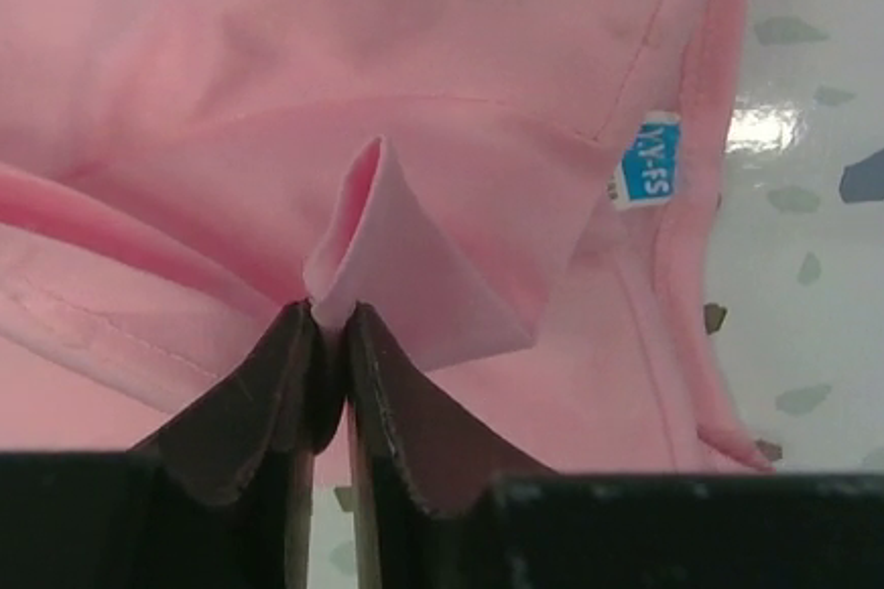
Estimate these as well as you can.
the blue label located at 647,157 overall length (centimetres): 2.3
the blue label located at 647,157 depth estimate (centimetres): 19.6
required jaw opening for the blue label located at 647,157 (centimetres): 1.3
